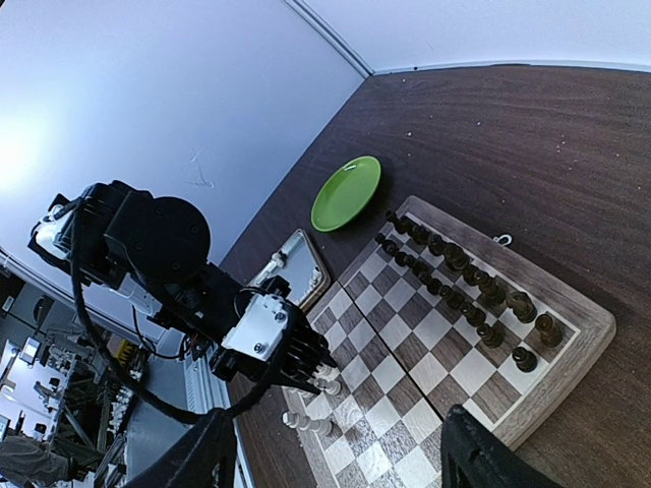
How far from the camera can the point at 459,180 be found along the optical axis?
1.339ft

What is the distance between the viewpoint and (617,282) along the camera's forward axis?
0.209 metres

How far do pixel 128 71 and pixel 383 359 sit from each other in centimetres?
82.7

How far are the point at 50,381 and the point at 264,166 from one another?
4078 mm

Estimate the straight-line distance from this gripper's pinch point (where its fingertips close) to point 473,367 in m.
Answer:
0.197

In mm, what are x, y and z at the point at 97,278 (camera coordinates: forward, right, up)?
(241, -194, -30)

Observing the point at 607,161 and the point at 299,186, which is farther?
the point at 299,186

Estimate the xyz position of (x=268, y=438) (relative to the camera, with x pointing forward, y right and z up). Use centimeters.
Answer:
(40.0, -8.3, -26.0)

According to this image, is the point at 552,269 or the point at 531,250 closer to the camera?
the point at 552,269

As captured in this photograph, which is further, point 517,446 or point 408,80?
point 408,80

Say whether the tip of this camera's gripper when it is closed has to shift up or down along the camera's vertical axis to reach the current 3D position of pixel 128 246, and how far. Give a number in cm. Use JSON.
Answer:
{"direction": "up", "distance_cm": 5.1}

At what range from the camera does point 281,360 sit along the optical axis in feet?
0.668

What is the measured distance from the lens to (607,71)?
29.7cm

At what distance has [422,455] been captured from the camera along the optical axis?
0.761 ft

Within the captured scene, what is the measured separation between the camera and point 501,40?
445 millimetres

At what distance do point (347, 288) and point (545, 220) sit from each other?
23.8 cm

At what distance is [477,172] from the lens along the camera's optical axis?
39.2 cm

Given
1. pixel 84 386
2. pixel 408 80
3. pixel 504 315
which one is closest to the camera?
pixel 504 315

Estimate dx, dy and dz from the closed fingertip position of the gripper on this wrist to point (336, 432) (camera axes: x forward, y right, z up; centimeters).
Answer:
(21.4, 0.3, -13.4)

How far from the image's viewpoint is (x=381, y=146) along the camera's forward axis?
0.595m

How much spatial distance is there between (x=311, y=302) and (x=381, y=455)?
262 millimetres

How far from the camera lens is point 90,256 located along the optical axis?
0.767 ft

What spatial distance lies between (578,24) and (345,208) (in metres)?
0.452

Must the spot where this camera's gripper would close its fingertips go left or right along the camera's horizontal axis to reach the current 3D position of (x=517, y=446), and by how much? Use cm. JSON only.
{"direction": "right", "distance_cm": 13.6}

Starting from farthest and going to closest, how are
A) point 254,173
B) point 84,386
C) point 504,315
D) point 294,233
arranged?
point 84,386, point 254,173, point 294,233, point 504,315

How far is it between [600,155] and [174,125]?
846mm

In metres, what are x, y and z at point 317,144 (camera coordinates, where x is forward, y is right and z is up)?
(0.826, -0.032, 0.236)
